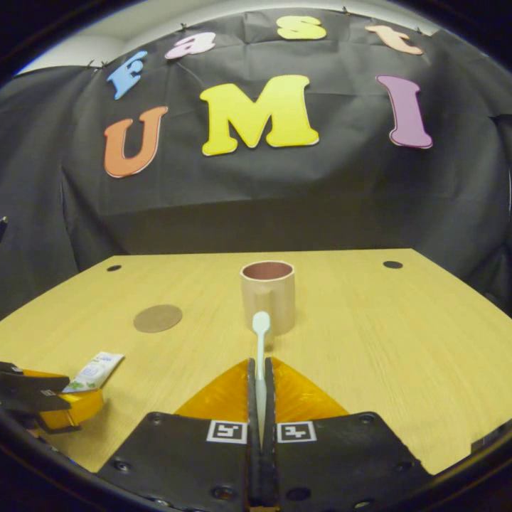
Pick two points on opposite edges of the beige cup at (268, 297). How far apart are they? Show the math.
Actual size ≈ 7.1 cm
Opposite edges: (243, 299), (294, 297)
Size in the image = √((294 − 243)² + (299 − 297)²) = 51 px
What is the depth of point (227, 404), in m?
0.088
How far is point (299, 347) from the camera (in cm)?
29.1
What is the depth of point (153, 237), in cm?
72.9
